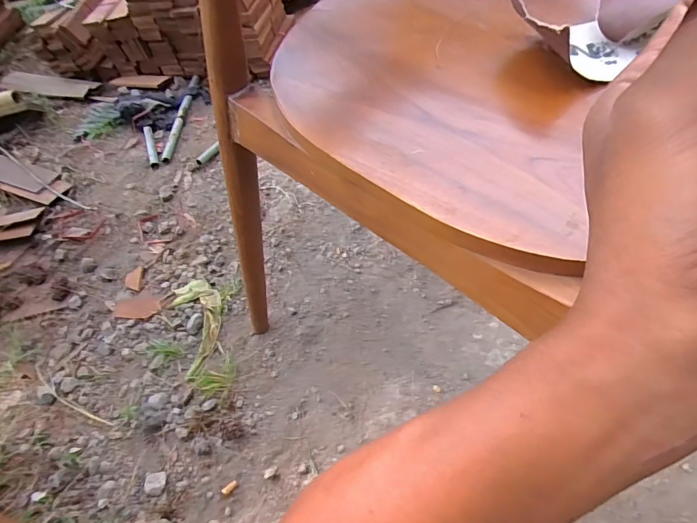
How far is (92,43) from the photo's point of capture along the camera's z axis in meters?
1.228

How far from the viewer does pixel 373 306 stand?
759mm

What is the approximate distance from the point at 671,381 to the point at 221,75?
44.3cm

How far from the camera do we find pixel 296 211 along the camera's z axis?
2.978 ft

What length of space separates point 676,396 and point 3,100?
5.222 feet

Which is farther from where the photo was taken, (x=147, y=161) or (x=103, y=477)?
(x=147, y=161)

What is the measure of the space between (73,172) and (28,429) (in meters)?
0.633

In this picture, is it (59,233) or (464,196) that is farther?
(59,233)

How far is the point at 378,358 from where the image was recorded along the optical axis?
701 mm

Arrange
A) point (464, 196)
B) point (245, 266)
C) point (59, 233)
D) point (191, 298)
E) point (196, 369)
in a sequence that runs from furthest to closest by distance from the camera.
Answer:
point (59, 233) → point (191, 298) → point (196, 369) → point (245, 266) → point (464, 196)

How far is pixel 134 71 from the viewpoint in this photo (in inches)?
51.45

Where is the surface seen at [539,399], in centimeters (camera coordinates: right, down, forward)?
(6.5, 4.7, 14.3)

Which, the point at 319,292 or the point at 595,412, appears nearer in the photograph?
the point at 595,412

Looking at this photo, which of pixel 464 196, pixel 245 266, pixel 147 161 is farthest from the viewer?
pixel 147 161

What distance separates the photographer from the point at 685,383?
119mm

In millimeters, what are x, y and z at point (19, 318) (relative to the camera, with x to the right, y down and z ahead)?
(-640, 110, 817)

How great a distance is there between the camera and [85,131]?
116.0 cm

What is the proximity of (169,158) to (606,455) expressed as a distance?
3.596 ft

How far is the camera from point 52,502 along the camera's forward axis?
0.613 meters

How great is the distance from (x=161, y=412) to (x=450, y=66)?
62.9 cm

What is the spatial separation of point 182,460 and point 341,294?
367mm

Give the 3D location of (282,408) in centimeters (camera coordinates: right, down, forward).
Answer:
(-10.5, 23.4, 66.8)

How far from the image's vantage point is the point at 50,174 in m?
1.039
